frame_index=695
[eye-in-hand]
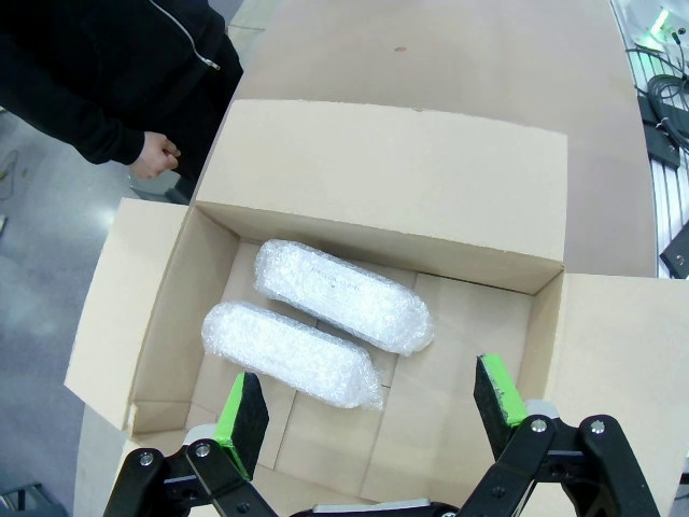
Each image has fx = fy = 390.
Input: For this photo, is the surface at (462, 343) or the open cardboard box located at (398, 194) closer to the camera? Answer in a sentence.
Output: The closer one is the open cardboard box located at (398, 194).
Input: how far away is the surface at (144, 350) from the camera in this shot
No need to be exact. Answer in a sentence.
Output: The depth is 34 centimeters.
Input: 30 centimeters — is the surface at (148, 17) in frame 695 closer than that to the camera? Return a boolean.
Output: false
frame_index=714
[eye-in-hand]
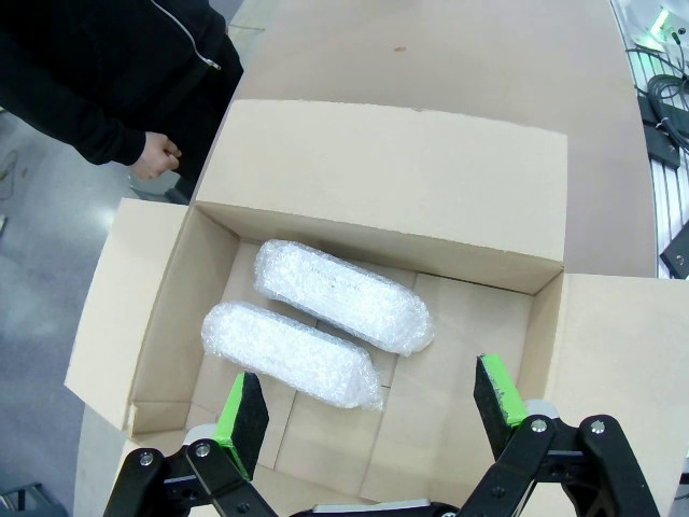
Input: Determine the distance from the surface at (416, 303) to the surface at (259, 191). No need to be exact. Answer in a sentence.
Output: I get 17 centimeters.
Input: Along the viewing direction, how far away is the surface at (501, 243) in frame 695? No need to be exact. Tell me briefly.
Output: 29 centimeters from the camera.
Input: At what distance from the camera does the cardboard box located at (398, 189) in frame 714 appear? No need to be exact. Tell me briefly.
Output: Looks like 32 centimeters.
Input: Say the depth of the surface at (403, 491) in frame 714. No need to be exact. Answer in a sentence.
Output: I'd estimate 34 centimeters.
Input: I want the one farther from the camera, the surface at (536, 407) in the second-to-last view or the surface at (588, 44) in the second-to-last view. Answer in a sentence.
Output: The more distant is the surface at (588, 44) in the second-to-last view.
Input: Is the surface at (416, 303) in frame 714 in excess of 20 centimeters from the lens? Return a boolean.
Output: true
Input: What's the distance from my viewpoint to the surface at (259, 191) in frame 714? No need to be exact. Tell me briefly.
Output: Around 35 centimeters.
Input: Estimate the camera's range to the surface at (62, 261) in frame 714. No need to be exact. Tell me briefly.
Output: About 175 centimeters.
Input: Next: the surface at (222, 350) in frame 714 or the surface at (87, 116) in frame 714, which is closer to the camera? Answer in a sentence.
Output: That would be the surface at (222, 350) in frame 714.
